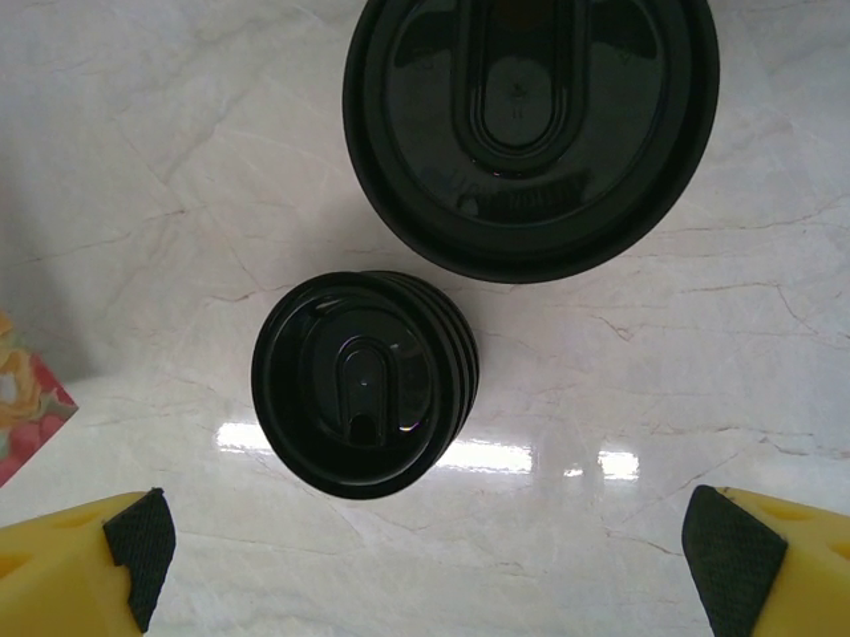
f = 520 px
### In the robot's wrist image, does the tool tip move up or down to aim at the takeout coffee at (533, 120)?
Move up in the image.

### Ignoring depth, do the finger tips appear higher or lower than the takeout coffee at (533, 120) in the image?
In the image, the finger tips appear lower than the takeout coffee at (533, 120).

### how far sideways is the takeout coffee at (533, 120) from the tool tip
Best guess: 0.9 in right.

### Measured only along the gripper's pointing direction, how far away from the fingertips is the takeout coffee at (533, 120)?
Estimated 2.2 in.

